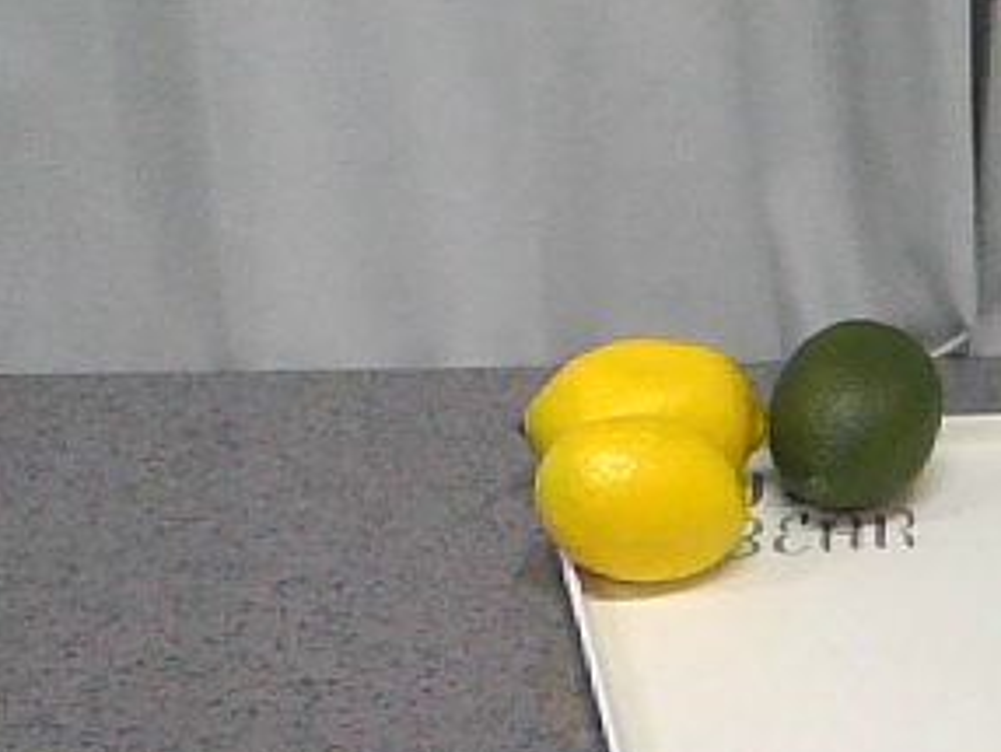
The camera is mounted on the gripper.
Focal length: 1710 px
### Hey, how wide's the lemon at column 642, row 498? I need it in millimetres. Roughly is fine.
74mm

### What's the camera's distance to the lemon at column 642, row 498? I need it in millimetres. Roughly is fine.
582mm

